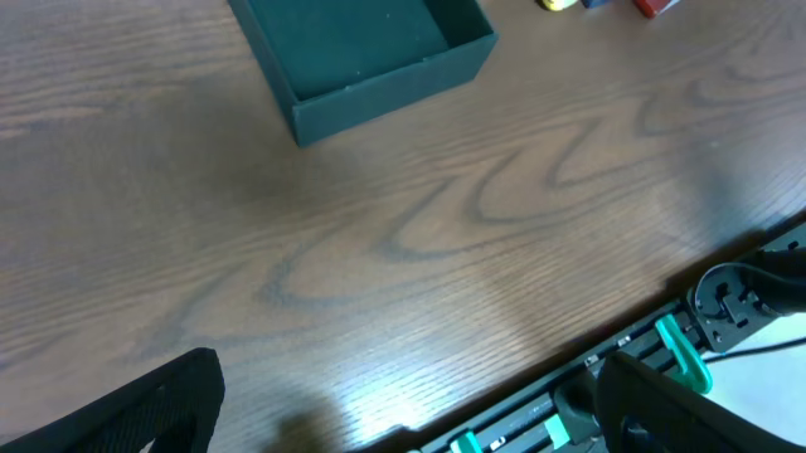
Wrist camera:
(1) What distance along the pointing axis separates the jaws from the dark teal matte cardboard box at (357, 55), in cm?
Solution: 39.2 cm.
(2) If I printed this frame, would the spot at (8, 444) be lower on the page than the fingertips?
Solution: Yes.
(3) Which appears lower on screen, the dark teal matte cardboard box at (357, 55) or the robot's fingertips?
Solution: The robot's fingertips.
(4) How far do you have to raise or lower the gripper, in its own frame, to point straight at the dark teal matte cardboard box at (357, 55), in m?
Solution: 0.045 m up.
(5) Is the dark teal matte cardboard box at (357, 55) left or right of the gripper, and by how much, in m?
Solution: 0.051 m left.
